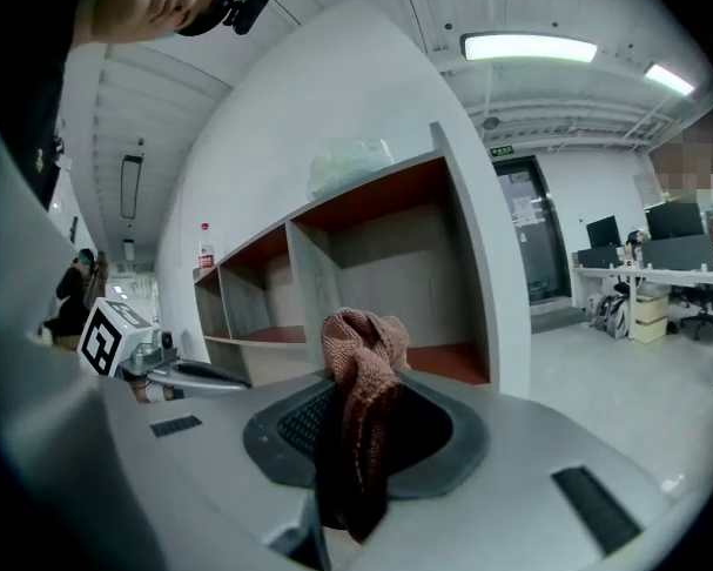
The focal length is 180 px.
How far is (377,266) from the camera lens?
355 millimetres

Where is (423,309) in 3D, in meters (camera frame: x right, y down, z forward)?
(0.126, 0.046, 0.318)

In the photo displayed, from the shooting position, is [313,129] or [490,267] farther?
[313,129]

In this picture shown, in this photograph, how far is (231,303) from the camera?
1.475ft

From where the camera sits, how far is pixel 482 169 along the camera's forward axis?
24.1 cm

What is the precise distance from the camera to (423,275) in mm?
314

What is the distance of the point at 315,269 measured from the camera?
12.57 inches

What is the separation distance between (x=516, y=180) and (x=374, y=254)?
142.20 inches

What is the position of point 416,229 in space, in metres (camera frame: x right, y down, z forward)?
(0.112, -0.105, 0.313)

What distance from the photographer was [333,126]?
377 millimetres

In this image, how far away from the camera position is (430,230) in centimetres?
30.1

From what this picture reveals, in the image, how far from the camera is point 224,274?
44.4cm

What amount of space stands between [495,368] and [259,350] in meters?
0.689

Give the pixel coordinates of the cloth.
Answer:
(360, 375)

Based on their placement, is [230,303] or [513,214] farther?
[513,214]

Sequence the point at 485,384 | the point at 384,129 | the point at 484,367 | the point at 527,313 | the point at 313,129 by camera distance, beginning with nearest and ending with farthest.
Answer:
the point at 485,384
the point at 484,367
the point at 527,313
the point at 384,129
the point at 313,129

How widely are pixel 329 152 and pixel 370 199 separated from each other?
10.1cm

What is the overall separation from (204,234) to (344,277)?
2.264 feet
